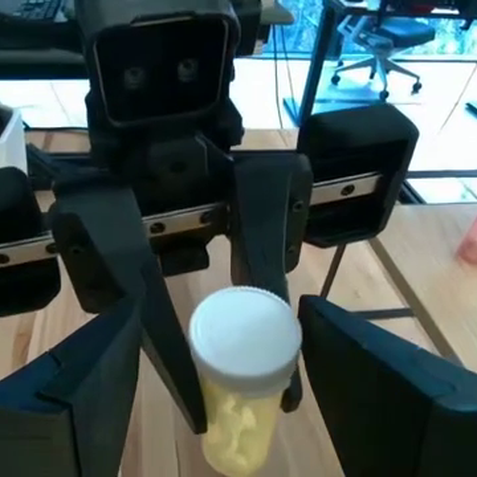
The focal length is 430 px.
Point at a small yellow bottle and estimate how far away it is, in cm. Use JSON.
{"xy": [244, 325], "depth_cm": 9.9}
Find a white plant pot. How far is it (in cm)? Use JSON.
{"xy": [1, 153], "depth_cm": 44.5}
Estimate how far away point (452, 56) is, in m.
3.521
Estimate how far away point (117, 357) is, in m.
0.080
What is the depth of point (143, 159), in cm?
15.6
